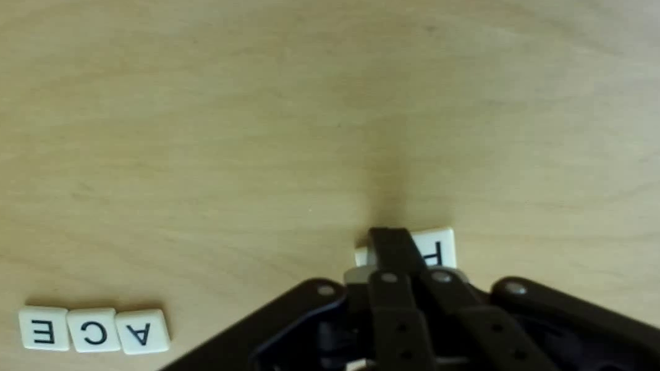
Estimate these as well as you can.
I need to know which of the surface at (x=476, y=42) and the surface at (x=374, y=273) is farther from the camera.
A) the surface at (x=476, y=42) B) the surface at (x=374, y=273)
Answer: A
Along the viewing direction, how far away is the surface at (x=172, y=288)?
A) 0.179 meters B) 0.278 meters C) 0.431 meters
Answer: A
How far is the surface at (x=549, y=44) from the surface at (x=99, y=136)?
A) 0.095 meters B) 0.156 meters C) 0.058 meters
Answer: B
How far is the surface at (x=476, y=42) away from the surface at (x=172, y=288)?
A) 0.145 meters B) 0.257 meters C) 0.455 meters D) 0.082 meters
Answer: A
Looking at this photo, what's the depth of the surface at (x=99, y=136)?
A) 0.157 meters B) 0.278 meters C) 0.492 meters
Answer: A
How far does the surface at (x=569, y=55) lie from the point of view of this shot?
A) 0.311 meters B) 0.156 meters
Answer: B
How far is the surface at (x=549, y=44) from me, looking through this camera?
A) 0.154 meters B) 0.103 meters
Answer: A
